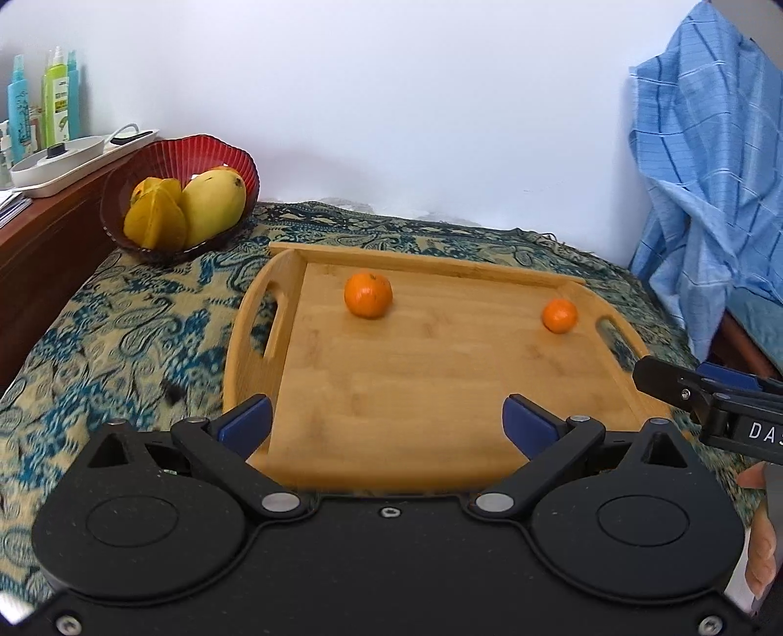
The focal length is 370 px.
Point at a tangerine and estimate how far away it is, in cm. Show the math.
Pixel: (368, 292)
Endpoints: (344, 295), (392, 295)
Apparent span = 392 - 344 = 48 px
True span: about 4.1 cm
Depth = focal length * true span / apparent span = 370 * 4.1 / 48 = 31.6 cm
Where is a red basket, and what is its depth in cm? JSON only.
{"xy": [186, 157], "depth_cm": 43.9}
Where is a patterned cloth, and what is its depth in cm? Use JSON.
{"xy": [137, 347], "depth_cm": 25.2}
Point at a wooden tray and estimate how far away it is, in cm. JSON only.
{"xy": [392, 402], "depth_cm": 24.8}
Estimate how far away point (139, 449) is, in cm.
7.0
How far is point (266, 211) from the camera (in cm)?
50.9
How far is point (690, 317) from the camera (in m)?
0.469
